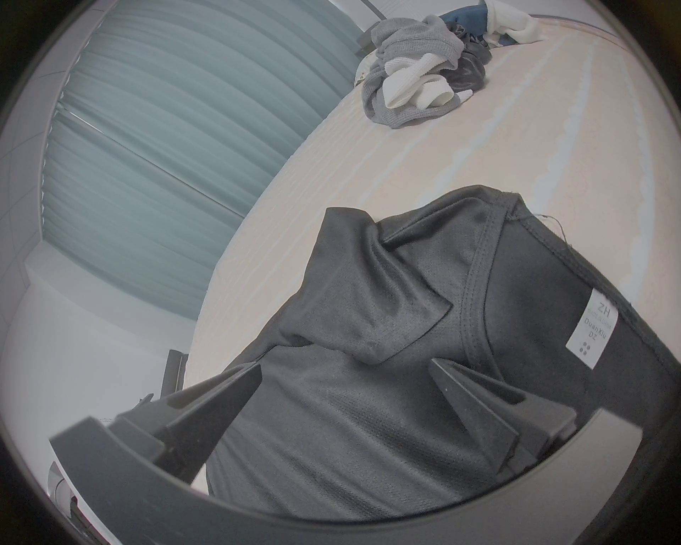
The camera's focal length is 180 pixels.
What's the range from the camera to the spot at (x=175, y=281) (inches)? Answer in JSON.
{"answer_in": 61.3}

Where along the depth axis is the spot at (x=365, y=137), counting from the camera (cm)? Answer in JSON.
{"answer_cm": 28.7}

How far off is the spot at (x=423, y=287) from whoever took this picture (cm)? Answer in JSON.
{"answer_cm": 10.7}

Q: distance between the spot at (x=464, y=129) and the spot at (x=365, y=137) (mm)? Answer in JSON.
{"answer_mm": 199}

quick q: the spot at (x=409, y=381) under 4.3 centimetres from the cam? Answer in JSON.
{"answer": false}

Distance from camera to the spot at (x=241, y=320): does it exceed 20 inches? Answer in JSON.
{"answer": false}

